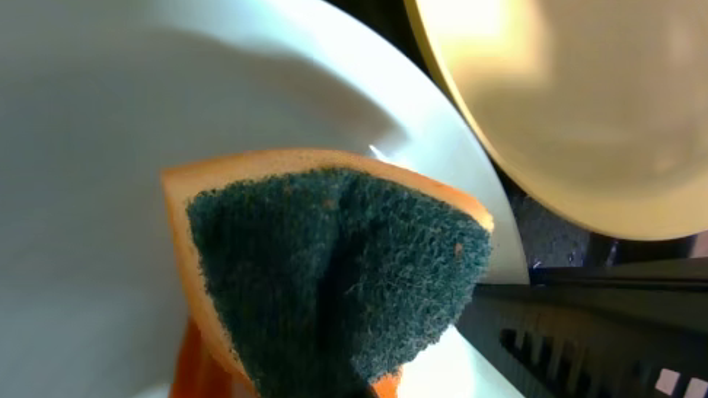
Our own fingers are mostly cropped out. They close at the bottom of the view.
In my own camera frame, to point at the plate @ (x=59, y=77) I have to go up.
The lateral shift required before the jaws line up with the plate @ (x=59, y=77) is 4.8 centimetres left.
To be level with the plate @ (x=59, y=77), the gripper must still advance 2.2 centimetres.
